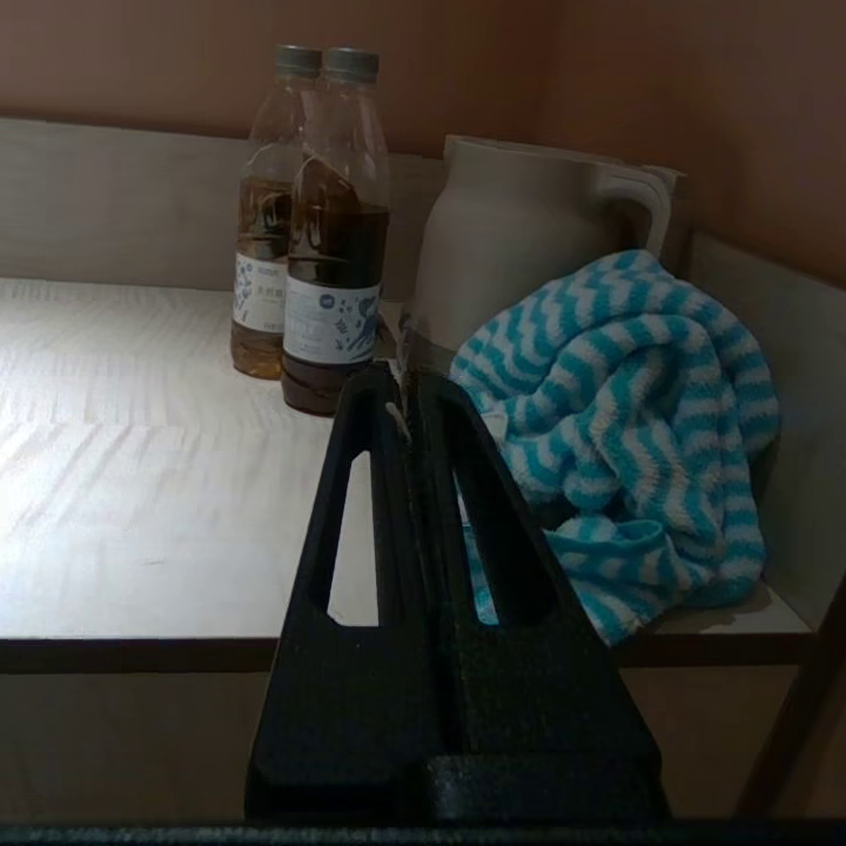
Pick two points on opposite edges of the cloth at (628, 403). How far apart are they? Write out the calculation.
True span ≈ 19.1 cm
Endpoints: (558, 279), (741, 600)
Span in the image = √((741 − 558)² + (600 − 279)²) = 369 px
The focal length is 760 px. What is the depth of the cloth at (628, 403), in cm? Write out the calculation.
Distance = focal length × true span ÷ span in the image = 760 × 19.1 ÷ 369 = 39.3 cm
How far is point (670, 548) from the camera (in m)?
0.336
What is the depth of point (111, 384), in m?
0.540
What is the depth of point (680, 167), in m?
0.506
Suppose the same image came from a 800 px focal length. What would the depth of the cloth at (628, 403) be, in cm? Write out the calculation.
Distance = focal length × true span ÷ span in the image = 800 × 19.1 ÷ 369 = 41.4 cm
